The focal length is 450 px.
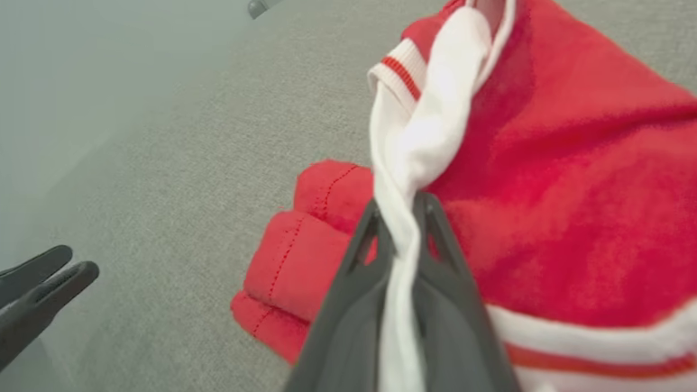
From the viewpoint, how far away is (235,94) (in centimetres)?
38.8

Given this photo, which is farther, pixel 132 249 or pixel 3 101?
pixel 3 101

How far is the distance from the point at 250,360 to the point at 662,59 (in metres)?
0.233

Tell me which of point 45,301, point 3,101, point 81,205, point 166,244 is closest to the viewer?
point 45,301

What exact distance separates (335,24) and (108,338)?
29.9 cm

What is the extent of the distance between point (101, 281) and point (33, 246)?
14.0 centimetres

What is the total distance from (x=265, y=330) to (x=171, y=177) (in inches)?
7.45

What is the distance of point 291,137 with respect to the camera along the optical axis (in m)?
0.296

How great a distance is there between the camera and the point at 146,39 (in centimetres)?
90.3

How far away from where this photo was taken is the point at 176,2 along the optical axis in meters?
0.925

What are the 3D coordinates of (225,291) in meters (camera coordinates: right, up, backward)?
(-0.062, -0.048, -0.236)

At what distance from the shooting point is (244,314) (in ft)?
0.668

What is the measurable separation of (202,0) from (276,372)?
0.962m

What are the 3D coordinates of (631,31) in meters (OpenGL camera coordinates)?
(0.148, 0.086, -0.215)

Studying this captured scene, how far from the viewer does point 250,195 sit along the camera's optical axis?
27.6 centimetres

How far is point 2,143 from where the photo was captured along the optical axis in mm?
780

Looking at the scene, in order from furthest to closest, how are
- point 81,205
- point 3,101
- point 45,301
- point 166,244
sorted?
point 3,101
point 81,205
point 166,244
point 45,301

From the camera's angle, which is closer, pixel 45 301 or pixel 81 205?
pixel 45 301

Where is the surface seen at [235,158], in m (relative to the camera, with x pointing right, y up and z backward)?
(-0.077, 0.027, -0.314)

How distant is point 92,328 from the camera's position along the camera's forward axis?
11.19 inches

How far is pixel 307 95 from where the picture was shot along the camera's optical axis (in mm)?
326

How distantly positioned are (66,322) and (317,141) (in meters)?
0.200

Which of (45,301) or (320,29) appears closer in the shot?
(45,301)
